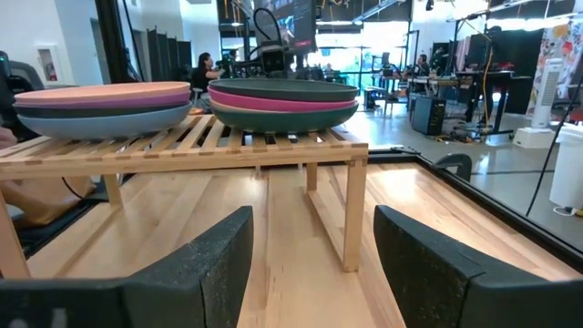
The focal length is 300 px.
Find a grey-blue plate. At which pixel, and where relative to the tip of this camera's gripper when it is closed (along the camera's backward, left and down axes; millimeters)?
(101, 119), offset (-197, 205, -66)

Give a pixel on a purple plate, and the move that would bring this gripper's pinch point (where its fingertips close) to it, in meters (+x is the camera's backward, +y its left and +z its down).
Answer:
(83, 102), offset (-0.186, 0.216, -0.082)

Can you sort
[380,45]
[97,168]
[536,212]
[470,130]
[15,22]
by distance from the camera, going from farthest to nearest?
[380,45], [470,130], [15,22], [536,212], [97,168]

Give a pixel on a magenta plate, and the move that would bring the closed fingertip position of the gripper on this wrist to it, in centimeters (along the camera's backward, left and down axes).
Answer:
(274, 105), offset (-19.8, 2.5, -8.1)

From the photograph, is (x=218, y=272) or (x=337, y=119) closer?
(x=218, y=272)

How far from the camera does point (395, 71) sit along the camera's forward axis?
5387mm

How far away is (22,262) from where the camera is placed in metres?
0.307

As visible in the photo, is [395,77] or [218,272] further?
[395,77]

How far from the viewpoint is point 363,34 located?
5279 millimetres

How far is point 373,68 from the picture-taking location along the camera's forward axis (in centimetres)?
543.5

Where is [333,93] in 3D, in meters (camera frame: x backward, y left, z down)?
(-0.326, -0.050, -0.079)

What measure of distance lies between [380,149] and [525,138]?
4.406 m

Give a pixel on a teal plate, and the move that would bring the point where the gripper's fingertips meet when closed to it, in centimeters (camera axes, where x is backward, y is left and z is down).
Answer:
[291, 117], offset (-20.4, 0.7, -7.0)

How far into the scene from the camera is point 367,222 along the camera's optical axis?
0.489m

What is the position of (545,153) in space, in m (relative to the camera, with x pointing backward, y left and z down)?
(-3.739, -3.287, -0.154)

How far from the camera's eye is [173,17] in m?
4.914

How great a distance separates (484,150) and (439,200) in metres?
4.126

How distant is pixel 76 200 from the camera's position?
58.6 cm

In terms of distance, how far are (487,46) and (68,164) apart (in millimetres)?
5386

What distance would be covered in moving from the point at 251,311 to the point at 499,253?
342 millimetres

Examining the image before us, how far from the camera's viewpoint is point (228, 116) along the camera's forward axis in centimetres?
33.2
